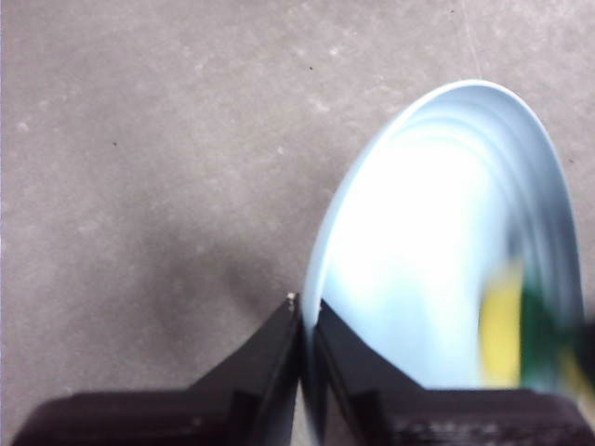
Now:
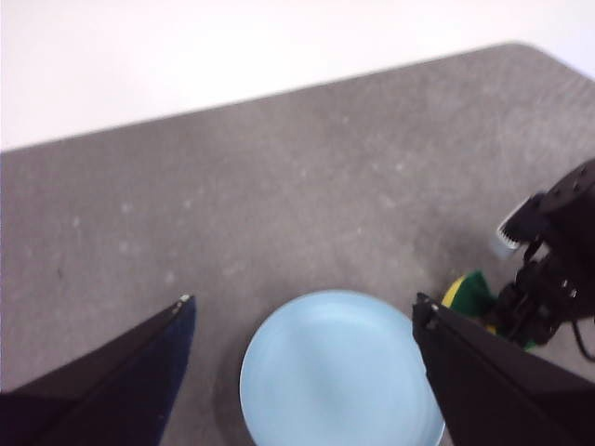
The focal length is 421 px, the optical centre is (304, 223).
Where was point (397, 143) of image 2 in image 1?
[329, 18]
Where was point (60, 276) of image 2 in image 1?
out of view
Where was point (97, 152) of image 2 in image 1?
out of view
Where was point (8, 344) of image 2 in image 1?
out of view
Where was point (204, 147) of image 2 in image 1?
[49, 34]
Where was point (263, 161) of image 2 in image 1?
[140, 51]
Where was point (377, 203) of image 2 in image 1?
[305, 107]
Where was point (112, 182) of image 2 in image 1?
out of view
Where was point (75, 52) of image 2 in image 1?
out of view
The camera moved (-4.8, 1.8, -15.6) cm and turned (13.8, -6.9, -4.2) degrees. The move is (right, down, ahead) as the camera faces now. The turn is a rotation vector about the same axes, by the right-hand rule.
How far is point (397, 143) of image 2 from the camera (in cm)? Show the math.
Match in image 1: (329, 18)
Lens distortion: small
Corrected for the turn = (329, 18) rotated by (-13.8, 6.9, 4.2) degrees = (387, 134)
Shift in x = 387 - 397 = -10 px
Pixels from centre = 387 - 304 = 83 px
Depth = (focal length × move right - pixels from centre × move ahead) / shift = (421 × (-4.8) - 83 × (-15.6)) / (-10) = (-2020.8 - (-1294.8)) / (-10) = -726 / (-10) = 72.6 cm
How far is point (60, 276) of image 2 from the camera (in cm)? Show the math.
Match in image 1: out of view, so can't triangulate
Depth ≈ 52.0 cm
